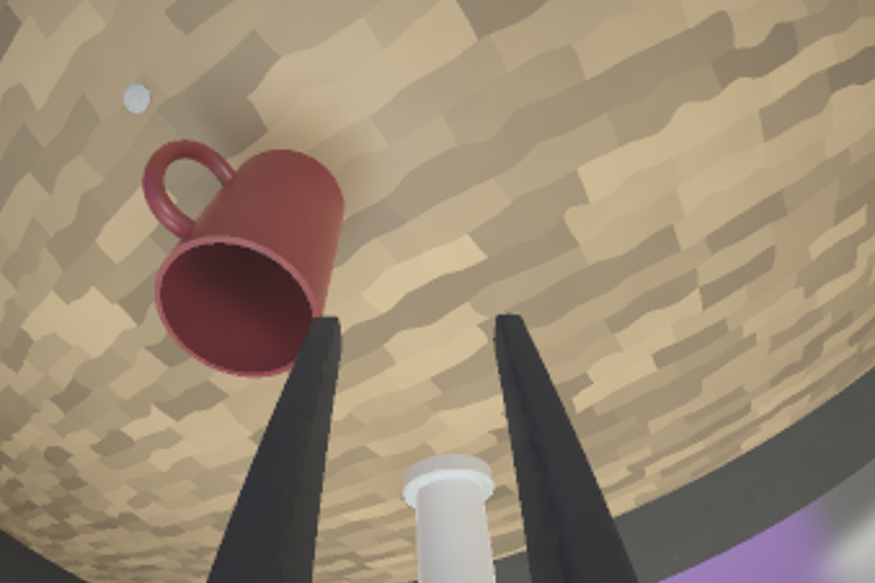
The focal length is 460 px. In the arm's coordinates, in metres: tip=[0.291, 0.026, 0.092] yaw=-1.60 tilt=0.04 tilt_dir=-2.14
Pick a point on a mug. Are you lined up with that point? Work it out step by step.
Mug: at (238, 285)
Spot straight below the gripper: (406, 138)
Offset right in the image ≈ -0.096 m
Offset up in the image ≈ -0.066 m
Image right, in the arm's axes = (cos(yaw), sin(yaw)) = (cos(-1.60), sin(-1.60)) = (-0.029, -1.000)
Image up, in the arm's axes = (-sin(yaw), cos(yaw)) = (1.000, -0.029)
Move = offset right × image right + offset up × image up = -0.096 × (-0.029, -1.000) + (-0.066) × (1.000, -0.029) = (-0.063, 0.098) m
Target = tip + move = (0.291, 0.026) + (-0.063, 0.098) = (0.228, 0.124) m
Distance to move = √((-0.063)² + 0.098²) = 0.117 m
Lined up (within 0.02 m)? 0.117 ≥ 0.02, so no
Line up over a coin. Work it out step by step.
Coin: at (138, 99)
Spot straight below the gripper: (406, 138)
Offset right in the image ≈ -0.156 m
Offset up in the image ≈ 0.038 m
Image right, in the arm's axes = (cos(yaw), sin(yaw)) = (cos(-1.60), sin(-1.60)) = (-0.029, -1.000)
Image up, in the arm's axes = (-sin(yaw), cos(yaw)) = (1.000, -0.029)
Move = offset right × image right + offset up × image up = -0.156 × (-0.029, -1.000) + 0.038 × (1.000, -0.029) = (0.043, 0.155) m
Target = tip + move = (0.291, 0.026) + (0.043, 0.155) = (0.334, 0.181) m
Distance to move = √(0.043² + 0.155²) = 0.161 m
Lined up to begin with (within 0.02 m)? 0.161 ≥ 0.02, so no
